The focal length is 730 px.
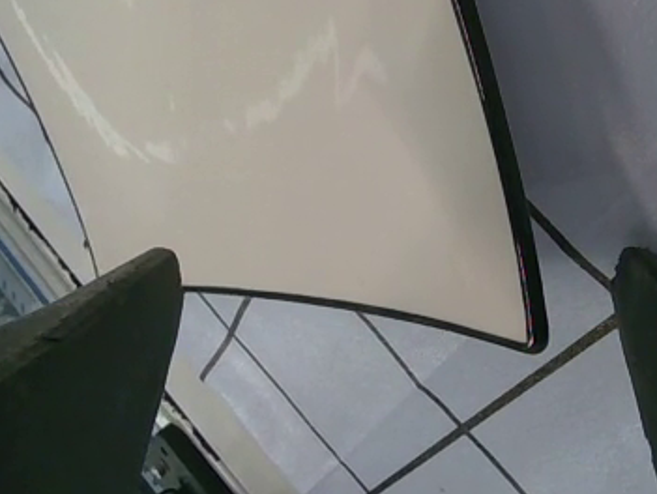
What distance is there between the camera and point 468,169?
15.7cm

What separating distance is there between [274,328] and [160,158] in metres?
0.073

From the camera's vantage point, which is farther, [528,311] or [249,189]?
[249,189]

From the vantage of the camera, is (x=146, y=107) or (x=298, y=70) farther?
(x=146, y=107)

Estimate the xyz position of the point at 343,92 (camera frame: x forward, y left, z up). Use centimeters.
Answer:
(17.5, -0.4, 3.7)

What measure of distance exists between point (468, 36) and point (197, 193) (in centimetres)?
13.3

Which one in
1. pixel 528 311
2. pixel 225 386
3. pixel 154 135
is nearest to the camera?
pixel 528 311

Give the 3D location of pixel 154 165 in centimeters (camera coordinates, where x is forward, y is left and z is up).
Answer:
(26.0, 6.0, 2.9)

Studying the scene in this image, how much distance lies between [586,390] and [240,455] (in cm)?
22.9

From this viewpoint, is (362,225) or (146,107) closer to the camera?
(362,225)

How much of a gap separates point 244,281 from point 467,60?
0.135m

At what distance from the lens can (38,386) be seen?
96 mm

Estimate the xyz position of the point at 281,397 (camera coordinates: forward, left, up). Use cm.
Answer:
(29.8, 1.8, -5.9)

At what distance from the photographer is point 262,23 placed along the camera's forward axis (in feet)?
0.601

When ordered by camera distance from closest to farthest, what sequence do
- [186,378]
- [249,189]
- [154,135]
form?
[249,189] < [154,135] < [186,378]

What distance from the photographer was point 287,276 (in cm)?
23.5

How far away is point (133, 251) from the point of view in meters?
0.303

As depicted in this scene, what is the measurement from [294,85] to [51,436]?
112 mm

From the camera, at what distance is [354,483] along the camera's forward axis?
289mm

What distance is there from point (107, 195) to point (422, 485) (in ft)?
0.532

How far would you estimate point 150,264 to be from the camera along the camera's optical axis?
0.137m

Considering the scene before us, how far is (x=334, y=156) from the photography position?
7.50 inches

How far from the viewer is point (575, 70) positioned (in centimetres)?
13.0
